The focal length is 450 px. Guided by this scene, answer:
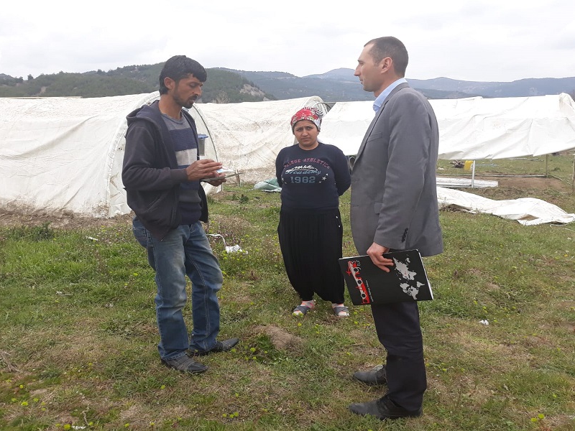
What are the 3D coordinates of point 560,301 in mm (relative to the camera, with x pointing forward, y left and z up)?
(5068, -3000, -942)

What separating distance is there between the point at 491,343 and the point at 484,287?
1469mm

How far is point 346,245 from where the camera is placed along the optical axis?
7.21m

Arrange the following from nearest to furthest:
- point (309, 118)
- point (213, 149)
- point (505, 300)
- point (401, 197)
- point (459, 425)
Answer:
point (401, 197)
point (459, 425)
point (309, 118)
point (505, 300)
point (213, 149)

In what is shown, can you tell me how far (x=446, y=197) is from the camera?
10.9m

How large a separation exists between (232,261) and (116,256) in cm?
156

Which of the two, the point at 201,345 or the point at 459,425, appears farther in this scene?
the point at 201,345

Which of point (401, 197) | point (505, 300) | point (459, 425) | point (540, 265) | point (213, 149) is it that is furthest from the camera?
point (213, 149)

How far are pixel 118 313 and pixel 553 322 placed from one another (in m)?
4.22

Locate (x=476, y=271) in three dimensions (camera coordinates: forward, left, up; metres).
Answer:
(5.90, -2.42, -0.72)

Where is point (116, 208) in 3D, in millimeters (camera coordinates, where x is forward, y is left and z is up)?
(8857, 3365, 135)

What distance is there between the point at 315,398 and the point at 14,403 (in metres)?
1.96

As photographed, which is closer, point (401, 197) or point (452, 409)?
point (401, 197)

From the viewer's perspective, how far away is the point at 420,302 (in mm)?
4841

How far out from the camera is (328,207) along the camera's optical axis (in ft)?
13.8

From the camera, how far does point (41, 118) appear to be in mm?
9671

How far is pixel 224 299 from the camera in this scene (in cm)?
475

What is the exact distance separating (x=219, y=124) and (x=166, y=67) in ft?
44.1

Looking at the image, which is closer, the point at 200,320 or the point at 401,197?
the point at 401,197

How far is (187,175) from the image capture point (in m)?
2.84

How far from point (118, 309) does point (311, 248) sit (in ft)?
6.63

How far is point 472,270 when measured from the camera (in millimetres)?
5954

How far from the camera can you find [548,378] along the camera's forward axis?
334 centimetres
